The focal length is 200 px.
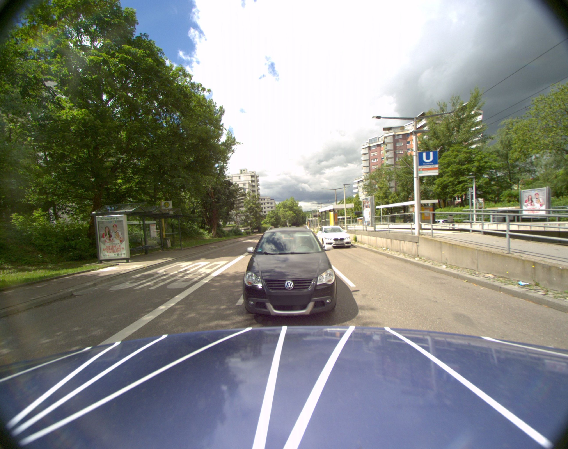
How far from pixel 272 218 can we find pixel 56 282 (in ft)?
215

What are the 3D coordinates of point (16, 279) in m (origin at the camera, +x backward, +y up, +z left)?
(-7.59, -1.99, 10.22)

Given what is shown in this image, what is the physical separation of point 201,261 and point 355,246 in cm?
941

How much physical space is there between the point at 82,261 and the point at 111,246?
393 centimetres

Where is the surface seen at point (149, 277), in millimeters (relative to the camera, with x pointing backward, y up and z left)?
(-7243, -1829, 4941)

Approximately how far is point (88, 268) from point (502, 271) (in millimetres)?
13921

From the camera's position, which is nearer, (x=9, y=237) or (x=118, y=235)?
(x=118, y=235)

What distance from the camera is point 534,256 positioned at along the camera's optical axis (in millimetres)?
4744

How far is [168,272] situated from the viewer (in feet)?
25.7

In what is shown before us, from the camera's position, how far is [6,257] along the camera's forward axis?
917 centimetres

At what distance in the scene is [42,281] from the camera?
635 centimetres

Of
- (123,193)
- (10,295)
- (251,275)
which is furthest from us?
(123,193)

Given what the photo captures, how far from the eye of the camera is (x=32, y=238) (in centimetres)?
1087

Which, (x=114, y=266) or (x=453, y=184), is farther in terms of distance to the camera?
(x=453, y=184)

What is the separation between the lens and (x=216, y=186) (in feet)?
90.5

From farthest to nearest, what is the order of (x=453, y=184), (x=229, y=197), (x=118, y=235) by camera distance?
1. (x=453, y=184)
2. (x=229, y=197)
3. (x=118, y=235)

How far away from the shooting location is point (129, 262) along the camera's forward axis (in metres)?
9.87

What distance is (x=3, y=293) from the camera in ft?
17.4

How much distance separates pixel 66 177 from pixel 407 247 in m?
16.1

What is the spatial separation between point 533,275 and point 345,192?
47.1 ft

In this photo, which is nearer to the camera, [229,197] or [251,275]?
[251,275]

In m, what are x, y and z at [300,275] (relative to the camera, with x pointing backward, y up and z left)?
(-3.19, -0.77, -0.25)

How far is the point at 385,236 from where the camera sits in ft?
33.2
